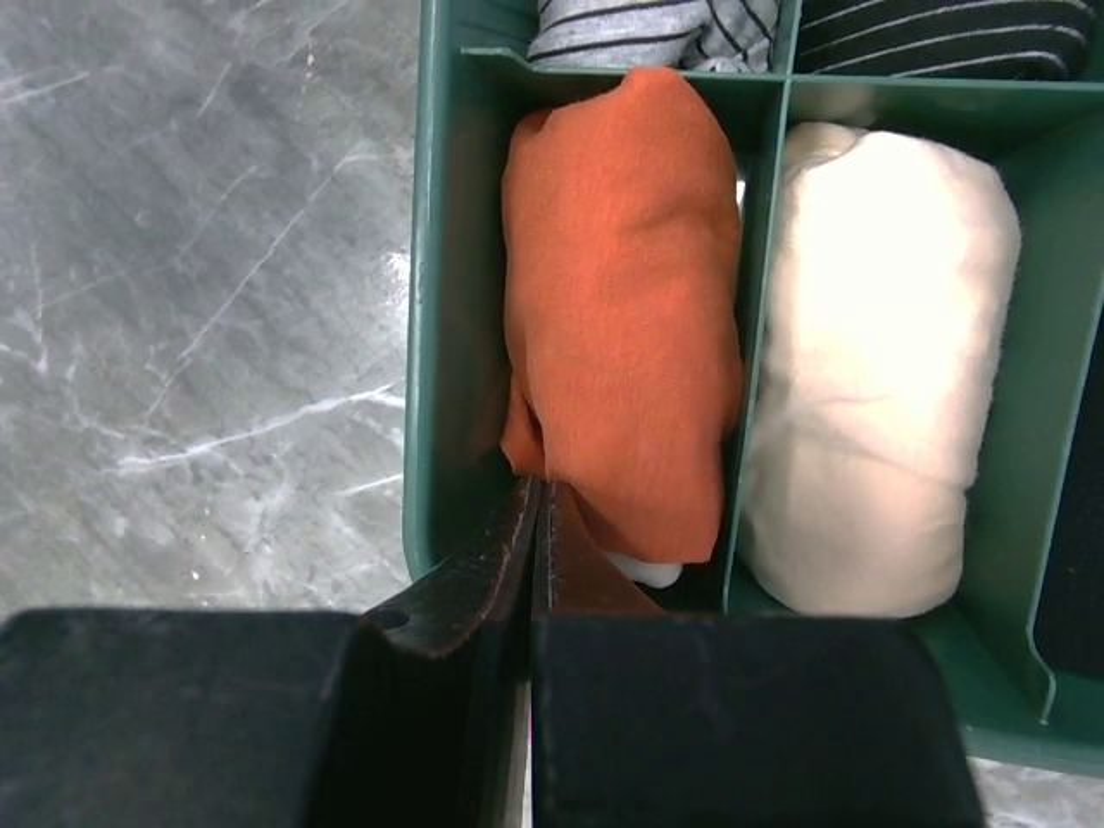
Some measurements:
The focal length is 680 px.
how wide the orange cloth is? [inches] 1.8 inches
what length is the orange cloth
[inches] 3.5 inches
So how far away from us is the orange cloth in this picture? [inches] 4.9 inches
